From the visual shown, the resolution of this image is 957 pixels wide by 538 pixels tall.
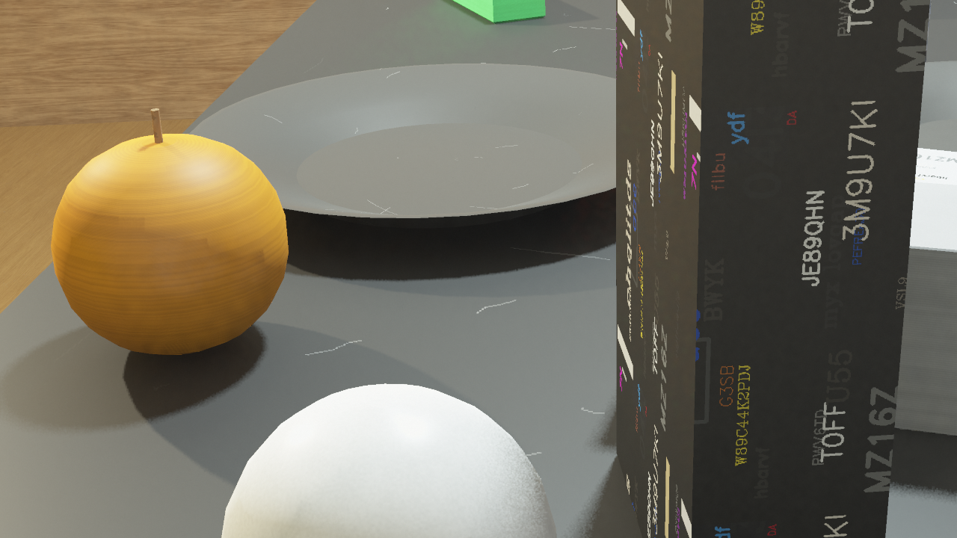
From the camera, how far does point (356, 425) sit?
10.71 inches

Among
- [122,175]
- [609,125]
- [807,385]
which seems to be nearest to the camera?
[807,385]

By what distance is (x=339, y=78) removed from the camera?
67.8cm

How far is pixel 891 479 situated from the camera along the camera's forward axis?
1.221ft

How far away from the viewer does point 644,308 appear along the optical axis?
0.33 metres

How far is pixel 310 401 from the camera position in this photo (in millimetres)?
423

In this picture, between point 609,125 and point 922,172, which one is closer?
point 922,172

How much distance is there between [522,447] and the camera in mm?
394

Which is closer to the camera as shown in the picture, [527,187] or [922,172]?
[922,172]

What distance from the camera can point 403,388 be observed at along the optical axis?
286 mm

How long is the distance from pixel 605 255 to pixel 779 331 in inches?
9.78

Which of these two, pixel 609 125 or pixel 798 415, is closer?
pixel 798 415

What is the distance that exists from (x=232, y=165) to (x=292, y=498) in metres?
0.19

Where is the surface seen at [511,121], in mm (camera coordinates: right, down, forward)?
(15, -66, 652)

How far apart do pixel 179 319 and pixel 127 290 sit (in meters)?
0.02

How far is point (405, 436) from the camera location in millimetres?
270

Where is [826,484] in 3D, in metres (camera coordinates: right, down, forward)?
(0.067, 0.042, 0.283)

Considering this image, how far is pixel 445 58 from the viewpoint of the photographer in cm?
78.0

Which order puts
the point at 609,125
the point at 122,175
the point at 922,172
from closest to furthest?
the point at 122,175
the point at 922,172
the point at 609,125

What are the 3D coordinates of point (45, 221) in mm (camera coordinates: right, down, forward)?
(-962, -105, 3238)

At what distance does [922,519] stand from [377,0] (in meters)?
0.64

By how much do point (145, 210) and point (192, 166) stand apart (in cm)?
2.1
